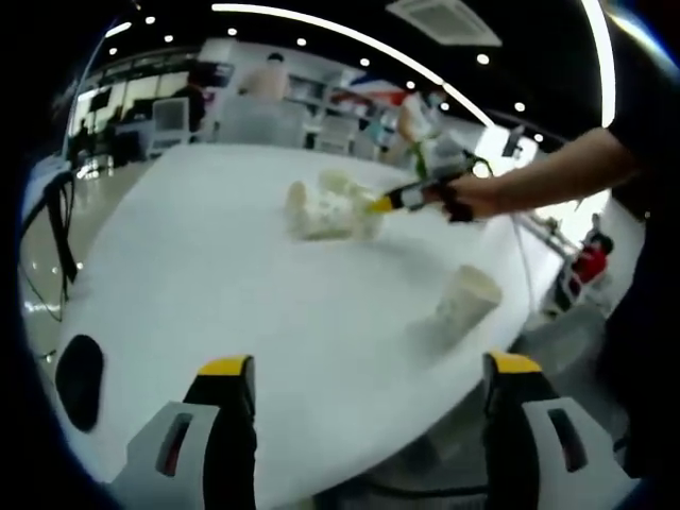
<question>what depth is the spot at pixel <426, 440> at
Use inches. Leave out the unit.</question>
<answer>6.2</answer>
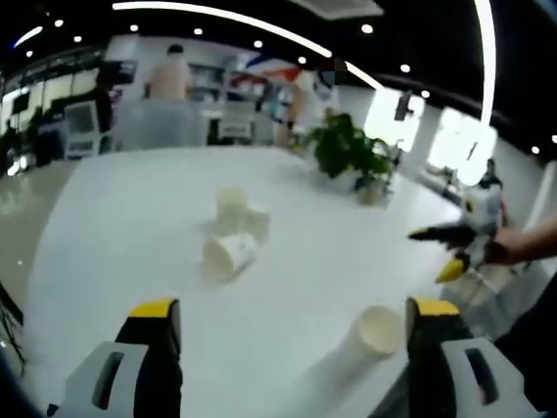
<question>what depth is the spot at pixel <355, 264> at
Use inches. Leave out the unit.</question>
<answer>17.7</answer>
